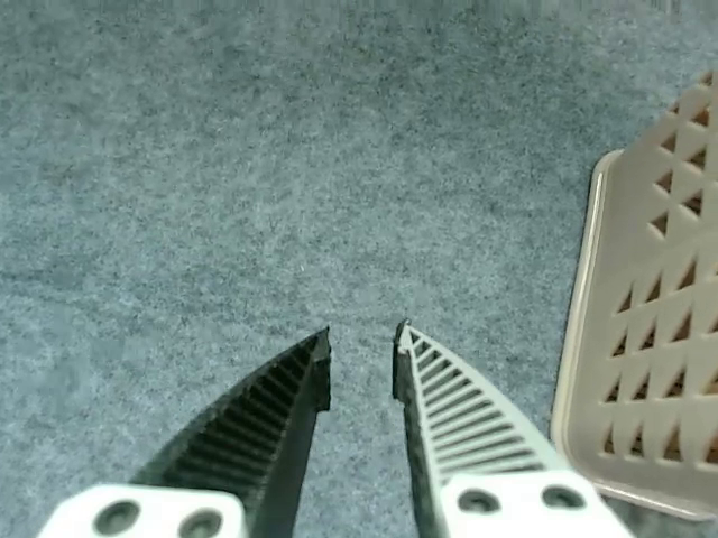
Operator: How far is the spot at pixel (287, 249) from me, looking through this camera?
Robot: 8.1 in.
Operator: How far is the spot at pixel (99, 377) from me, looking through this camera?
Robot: 7.3 in.
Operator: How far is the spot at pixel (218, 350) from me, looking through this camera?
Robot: 7.5 in.
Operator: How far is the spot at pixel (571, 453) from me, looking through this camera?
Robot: 7.3 in.
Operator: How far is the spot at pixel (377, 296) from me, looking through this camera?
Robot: 8.0 in.
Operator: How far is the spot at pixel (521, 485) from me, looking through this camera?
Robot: 2.9 in.
